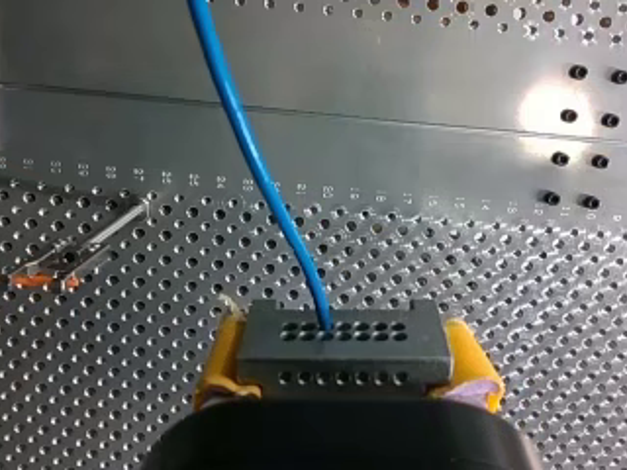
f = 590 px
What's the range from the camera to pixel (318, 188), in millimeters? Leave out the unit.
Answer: 441
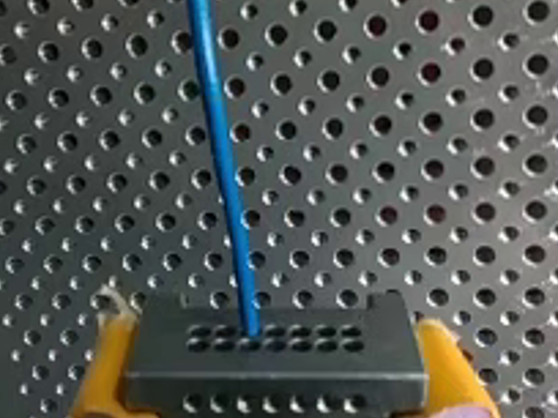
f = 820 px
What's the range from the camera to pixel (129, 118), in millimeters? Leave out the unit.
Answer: 363
